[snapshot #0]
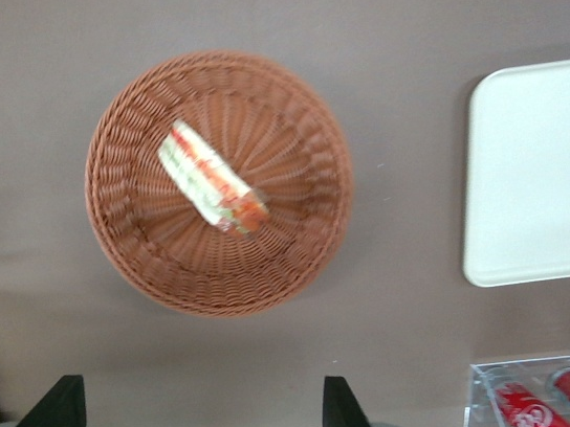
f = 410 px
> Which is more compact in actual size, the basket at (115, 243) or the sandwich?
sandwich
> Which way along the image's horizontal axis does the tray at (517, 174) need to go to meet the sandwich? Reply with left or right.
left
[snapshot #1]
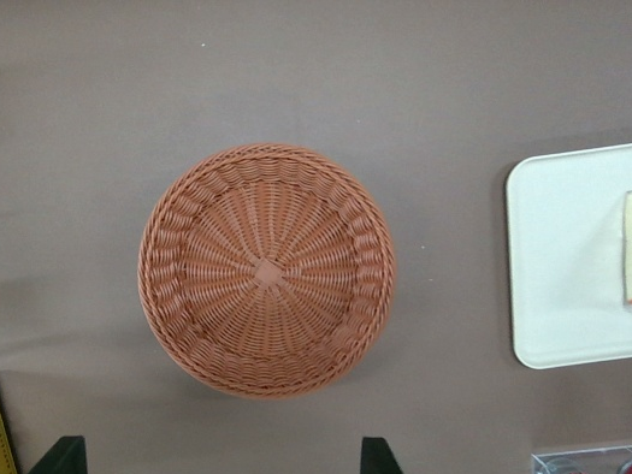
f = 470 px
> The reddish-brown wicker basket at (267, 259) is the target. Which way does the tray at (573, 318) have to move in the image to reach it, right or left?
left
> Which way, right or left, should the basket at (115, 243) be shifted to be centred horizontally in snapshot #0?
right
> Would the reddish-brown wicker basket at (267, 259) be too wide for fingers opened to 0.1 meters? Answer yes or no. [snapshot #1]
yes
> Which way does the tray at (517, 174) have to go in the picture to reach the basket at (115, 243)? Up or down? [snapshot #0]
down
